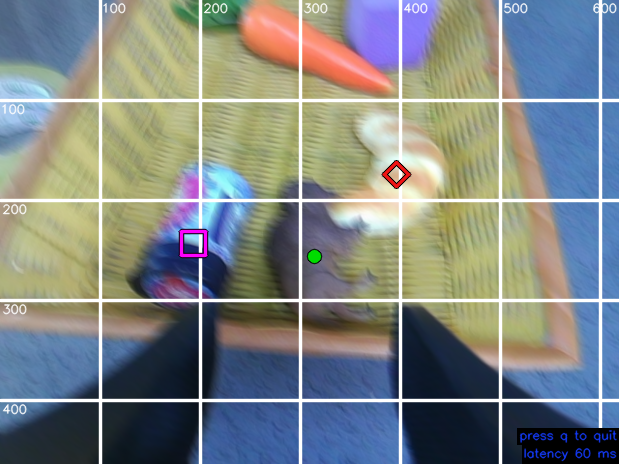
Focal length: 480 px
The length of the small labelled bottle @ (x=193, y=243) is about 88 millimetres.
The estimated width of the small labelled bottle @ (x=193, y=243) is 42 millimetres.
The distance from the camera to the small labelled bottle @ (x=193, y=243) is 251 millimetres.
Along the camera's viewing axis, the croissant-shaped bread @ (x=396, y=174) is 306 millimetres out.
